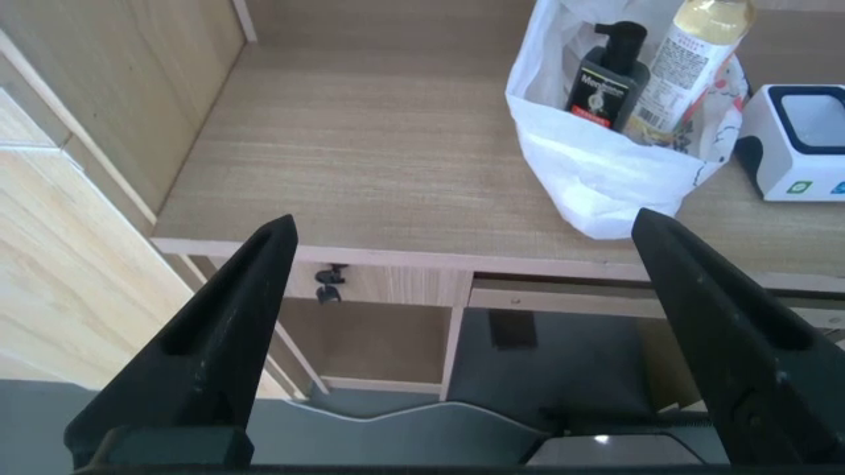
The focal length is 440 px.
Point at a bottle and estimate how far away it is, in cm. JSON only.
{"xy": [611, 78], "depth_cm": 40.4}
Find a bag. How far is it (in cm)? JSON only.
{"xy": [609, 177], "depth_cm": 37.6}
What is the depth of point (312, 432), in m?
0.975
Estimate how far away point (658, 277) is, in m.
0.118
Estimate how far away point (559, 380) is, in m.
1.045
